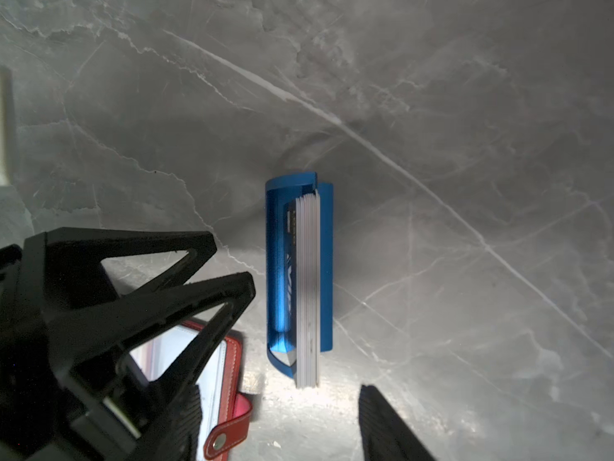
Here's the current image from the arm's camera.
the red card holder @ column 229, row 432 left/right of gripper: left
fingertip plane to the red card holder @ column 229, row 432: 5 cm
